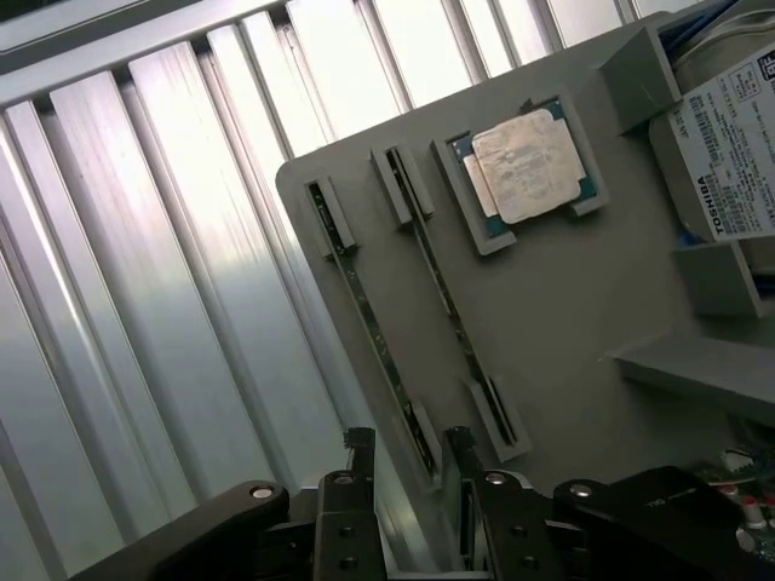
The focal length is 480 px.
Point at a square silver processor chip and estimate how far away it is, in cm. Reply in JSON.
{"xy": [527, 164], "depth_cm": 20.9}
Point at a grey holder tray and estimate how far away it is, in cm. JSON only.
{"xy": [581, 301], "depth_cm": 22.5}
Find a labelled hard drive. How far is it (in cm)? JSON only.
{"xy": [728, 157], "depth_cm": 17.9}
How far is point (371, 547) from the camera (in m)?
0.079
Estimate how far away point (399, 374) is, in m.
0.222
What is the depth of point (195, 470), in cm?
23.0
